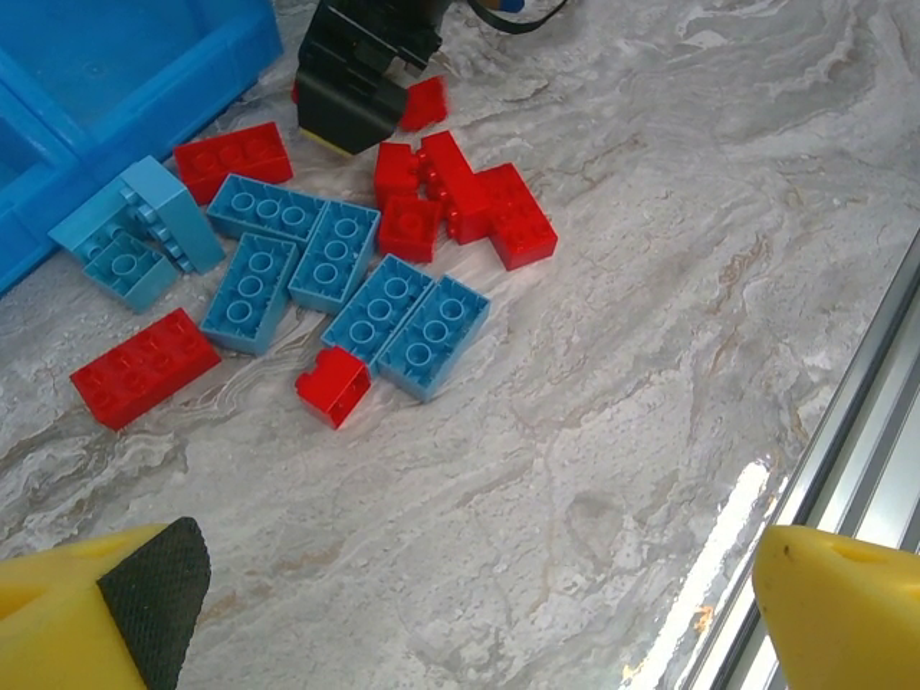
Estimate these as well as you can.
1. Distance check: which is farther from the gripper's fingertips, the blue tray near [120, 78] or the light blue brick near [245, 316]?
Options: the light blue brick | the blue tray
the blue tray
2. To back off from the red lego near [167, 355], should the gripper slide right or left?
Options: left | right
right
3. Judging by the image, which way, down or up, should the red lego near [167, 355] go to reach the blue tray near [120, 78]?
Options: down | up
up
